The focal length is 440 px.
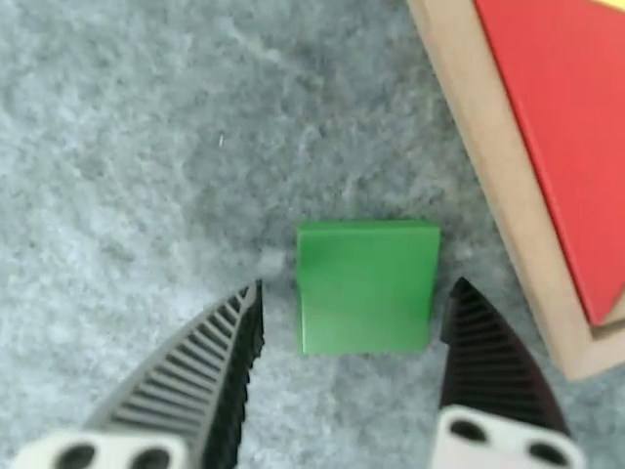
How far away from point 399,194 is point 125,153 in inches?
3.18

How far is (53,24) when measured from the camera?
120 mm

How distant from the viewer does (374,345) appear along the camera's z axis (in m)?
0.132

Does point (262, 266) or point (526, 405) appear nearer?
point (526, 405)

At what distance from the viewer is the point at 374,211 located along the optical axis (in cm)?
13.2

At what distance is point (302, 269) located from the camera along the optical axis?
4.88 inches

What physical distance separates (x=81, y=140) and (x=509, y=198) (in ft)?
0.395

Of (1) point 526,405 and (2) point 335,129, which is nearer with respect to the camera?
(1) point 526,405

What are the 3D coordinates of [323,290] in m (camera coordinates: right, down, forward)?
(0.005, 0.016, 0.126)

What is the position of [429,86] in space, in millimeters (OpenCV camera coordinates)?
(34, -40, 120)

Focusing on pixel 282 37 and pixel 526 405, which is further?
pixel 282 37

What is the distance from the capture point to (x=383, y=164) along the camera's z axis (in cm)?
12.8

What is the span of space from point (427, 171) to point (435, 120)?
0.014 m

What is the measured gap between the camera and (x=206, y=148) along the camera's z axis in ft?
0.422

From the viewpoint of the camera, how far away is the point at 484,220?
0.133 metres

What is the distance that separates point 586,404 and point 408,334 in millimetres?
72

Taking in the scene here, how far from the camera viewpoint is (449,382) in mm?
88

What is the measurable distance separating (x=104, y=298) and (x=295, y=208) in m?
0.067

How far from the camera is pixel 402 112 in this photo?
0.122 metres

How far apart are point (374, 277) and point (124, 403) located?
70mm

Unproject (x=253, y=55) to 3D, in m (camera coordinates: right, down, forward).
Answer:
(-0.014, -0.048, 0.120)
